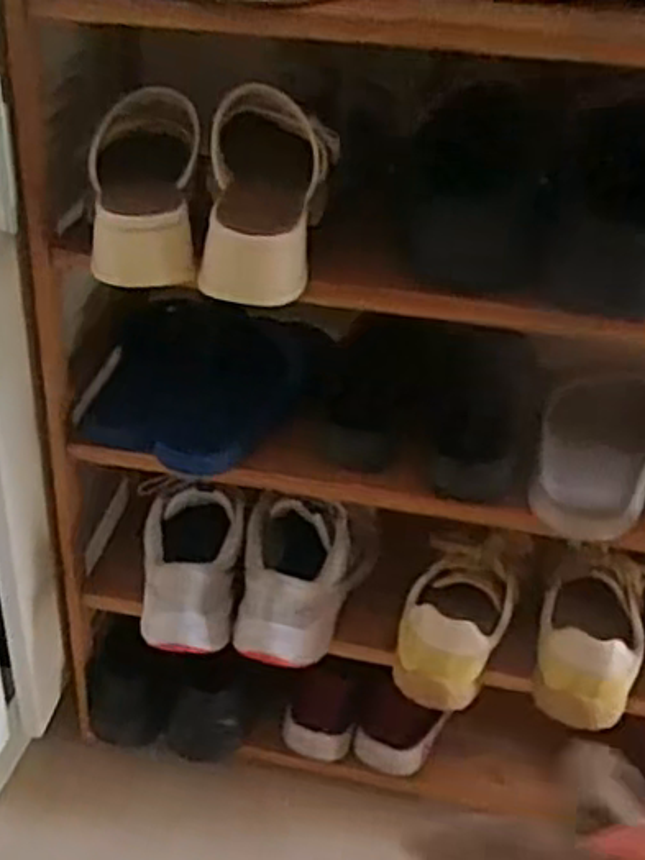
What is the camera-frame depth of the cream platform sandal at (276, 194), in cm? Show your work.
Edges: (281, 90), (235, 304)
Physical size parallel to the image plane ≈ 15.7 cm
Apparent size = √((281 − 235)² + (304 − 90)²) = 219 px
Focal length ≈ 970 px
Distance = focal length × physical size / apparent size = 970 × 15.7 / 219 = 69.5 cm
